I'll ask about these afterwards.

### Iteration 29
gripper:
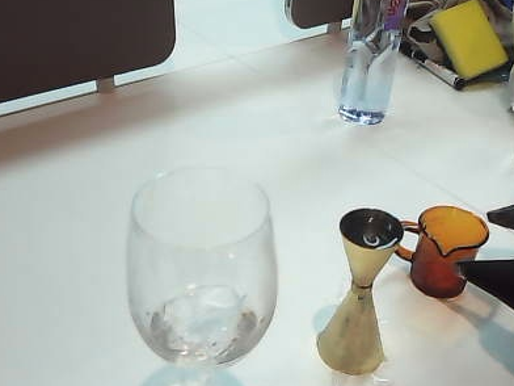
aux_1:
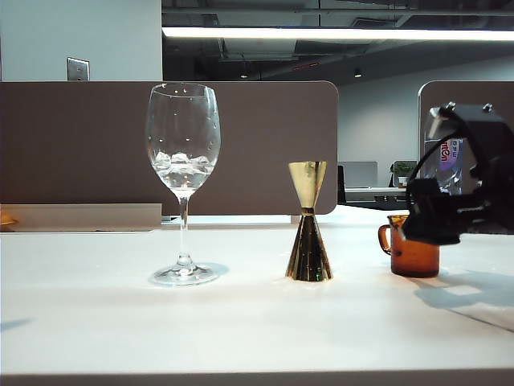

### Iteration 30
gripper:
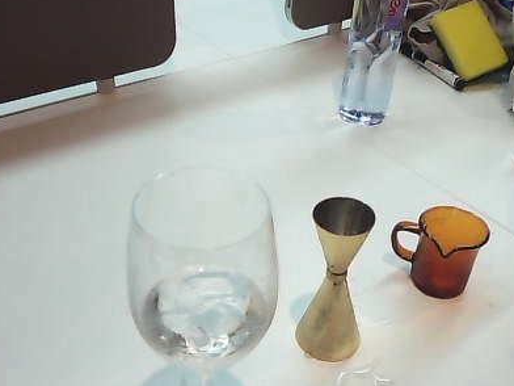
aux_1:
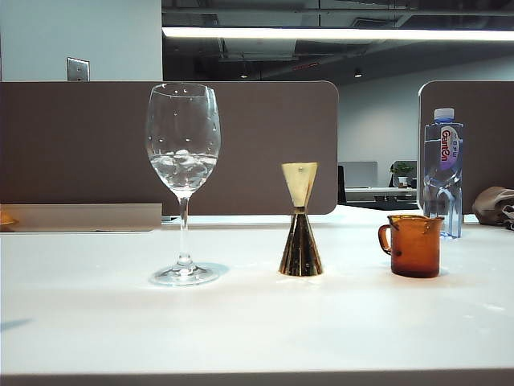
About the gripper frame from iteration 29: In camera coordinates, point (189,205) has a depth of 31.0 cm.
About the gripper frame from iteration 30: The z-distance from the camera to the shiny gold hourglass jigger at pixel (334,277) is 42.5 cm.
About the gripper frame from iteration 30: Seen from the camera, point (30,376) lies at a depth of 43.7 cm.
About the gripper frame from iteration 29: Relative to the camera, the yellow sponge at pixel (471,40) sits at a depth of 84.6 cm.
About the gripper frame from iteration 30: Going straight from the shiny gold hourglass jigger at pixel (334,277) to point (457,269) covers 12.9 cm.
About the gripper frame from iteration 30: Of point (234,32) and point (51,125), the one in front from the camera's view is point (51,125).
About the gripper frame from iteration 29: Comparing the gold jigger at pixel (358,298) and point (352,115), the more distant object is point (352,115).
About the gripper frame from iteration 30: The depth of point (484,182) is 66.1 cm.
